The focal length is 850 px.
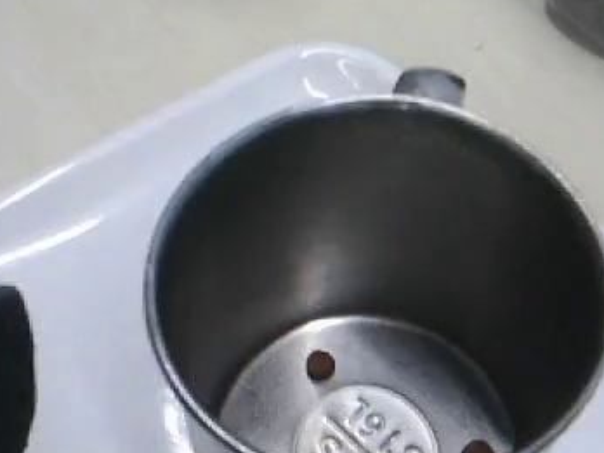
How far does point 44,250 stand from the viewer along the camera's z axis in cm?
26.9

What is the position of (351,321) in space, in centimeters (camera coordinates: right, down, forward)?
(1.4, 2.7, 24.8)

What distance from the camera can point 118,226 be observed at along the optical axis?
27.6 centimetres

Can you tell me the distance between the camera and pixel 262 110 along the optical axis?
1.000ft

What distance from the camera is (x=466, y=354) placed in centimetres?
24.0

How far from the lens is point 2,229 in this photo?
26.7 centimetres

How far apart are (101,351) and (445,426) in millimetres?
98

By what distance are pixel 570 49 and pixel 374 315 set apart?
154mm

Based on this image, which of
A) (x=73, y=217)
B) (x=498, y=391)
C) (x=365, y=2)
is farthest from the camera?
(x=365, y=2)

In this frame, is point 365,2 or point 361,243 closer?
point 361,243

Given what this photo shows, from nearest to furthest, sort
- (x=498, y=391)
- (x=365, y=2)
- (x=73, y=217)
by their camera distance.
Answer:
(x=498, y=391), (x=73, y=217), (x=365, y=2)

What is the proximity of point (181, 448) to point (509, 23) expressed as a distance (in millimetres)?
214

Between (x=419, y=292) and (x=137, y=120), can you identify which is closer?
(x=419, y=292)

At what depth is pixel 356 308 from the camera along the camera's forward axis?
24.8 centimetres

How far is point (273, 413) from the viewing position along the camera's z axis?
23.1cm

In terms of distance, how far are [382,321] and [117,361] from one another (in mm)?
76

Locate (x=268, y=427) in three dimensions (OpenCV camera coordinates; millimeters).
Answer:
(-9, 52, 229)

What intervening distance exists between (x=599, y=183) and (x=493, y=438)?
111 millimetres

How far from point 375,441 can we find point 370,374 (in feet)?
0.063

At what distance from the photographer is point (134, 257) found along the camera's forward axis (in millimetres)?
270

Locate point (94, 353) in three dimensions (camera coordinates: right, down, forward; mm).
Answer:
(-59, 35, 248)

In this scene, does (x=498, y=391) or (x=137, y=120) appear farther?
(x=137, y=120)

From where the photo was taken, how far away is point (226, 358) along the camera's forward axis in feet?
0.751
